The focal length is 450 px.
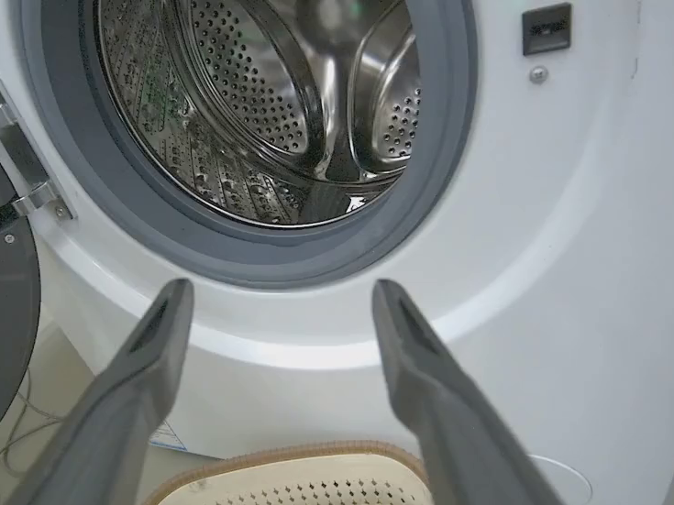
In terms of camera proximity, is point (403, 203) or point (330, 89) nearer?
point (403, 203)

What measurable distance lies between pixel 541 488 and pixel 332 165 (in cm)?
70.0

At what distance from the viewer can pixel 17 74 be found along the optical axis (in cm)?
33.8

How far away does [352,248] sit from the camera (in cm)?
35.2

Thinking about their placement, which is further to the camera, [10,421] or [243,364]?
[10,421]

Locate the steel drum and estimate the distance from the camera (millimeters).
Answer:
[258, 79], 687 millimeters

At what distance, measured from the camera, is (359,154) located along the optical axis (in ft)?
2.360

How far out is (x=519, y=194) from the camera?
0.297 meters

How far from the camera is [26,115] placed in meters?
0.358

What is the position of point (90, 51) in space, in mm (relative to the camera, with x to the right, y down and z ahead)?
(-211, -174, 365)

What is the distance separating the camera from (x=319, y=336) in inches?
16.39

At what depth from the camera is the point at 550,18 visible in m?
0.240

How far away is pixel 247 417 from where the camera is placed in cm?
50.2

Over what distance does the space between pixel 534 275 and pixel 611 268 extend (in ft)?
0.137

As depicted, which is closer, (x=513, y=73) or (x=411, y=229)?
(x=513, y=73)

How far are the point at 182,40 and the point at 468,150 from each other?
1.808 feet

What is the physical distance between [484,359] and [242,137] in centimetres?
52.9

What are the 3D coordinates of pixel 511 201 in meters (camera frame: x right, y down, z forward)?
(0.108, -0.032, 0.301)
